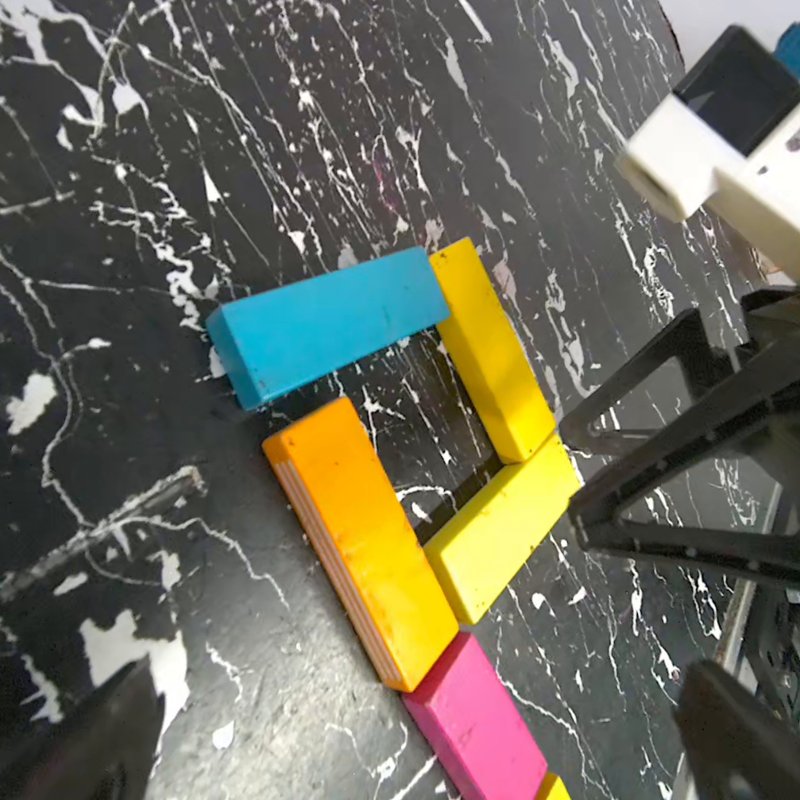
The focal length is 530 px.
Measure how far the upright yellow block is from the gripper's fingertips. (in centimetres) -> 14.3
